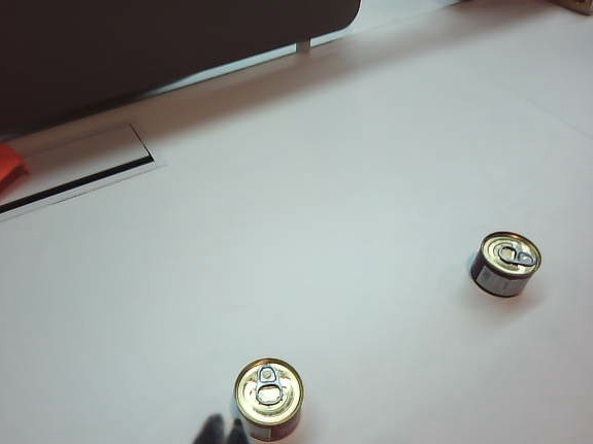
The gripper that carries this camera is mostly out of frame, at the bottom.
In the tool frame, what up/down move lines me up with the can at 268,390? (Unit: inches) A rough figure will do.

down 8 in

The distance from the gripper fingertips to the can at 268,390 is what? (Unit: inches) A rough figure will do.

roughly 11 in

